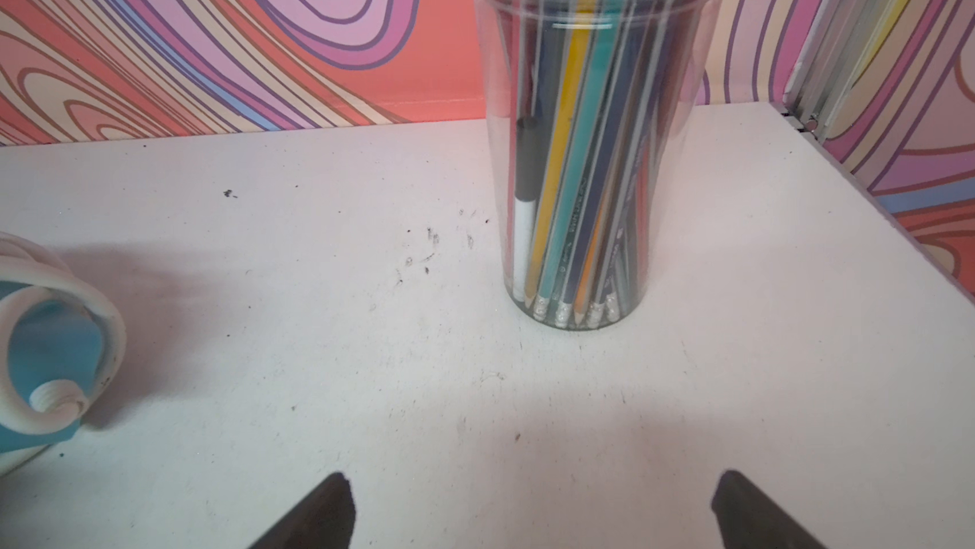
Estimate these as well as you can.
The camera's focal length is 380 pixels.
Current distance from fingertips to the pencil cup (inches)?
4.9
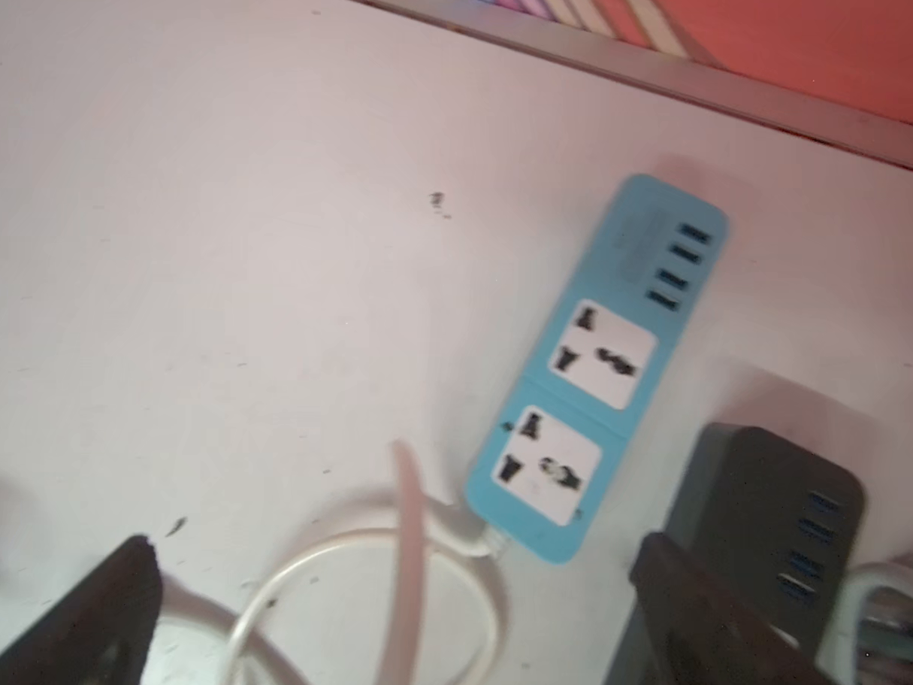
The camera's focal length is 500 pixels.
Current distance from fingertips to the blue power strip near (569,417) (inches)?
5.6
